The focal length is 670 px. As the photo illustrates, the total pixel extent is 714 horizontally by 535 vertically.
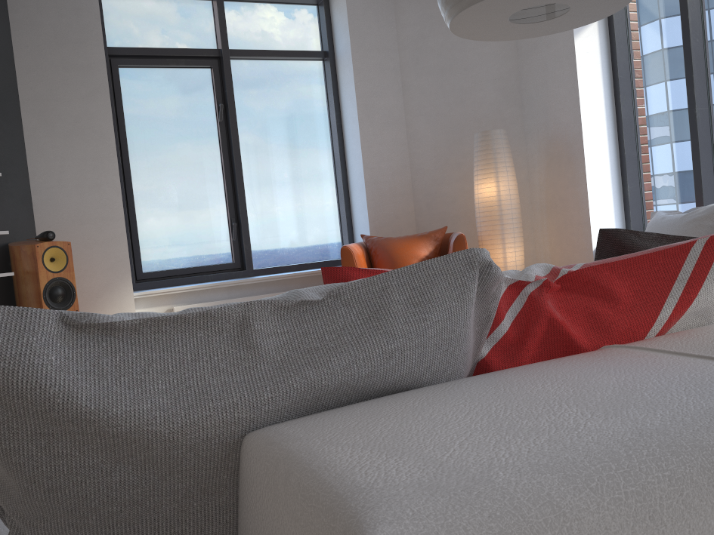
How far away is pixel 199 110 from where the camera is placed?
18.2ft

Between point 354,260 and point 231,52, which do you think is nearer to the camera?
point 354,260

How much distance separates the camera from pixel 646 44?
4845 mm

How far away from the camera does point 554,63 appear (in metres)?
5.07

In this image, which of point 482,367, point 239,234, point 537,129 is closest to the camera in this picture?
point 482,367

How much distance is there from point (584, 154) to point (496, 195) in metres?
0.70

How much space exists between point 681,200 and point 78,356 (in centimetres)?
493

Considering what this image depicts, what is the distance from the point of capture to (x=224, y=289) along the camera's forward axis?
209 inches

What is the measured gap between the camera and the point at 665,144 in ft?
15.7

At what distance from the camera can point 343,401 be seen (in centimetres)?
60

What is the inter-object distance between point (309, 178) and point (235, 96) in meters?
0.94

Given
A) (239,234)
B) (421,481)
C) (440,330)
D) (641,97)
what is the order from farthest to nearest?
(239,234) → (641,97) → (440,330) → (421,481)

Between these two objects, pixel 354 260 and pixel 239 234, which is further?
pixel 239 234

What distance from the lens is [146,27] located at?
17.6ft

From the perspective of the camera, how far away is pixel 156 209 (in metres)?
5.41

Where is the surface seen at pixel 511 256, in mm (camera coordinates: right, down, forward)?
(1173, -86, 5096)

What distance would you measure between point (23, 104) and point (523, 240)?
3898 mm

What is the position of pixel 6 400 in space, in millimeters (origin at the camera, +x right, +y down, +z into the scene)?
(-261, 99, 500)

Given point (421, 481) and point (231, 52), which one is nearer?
point (421, 481)

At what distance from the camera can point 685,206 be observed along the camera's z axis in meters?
4.70

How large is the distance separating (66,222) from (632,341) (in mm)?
4616

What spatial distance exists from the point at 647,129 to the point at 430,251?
1831 millimetres

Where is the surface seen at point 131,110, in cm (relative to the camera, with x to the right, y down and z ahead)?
(-179, -125, 533)
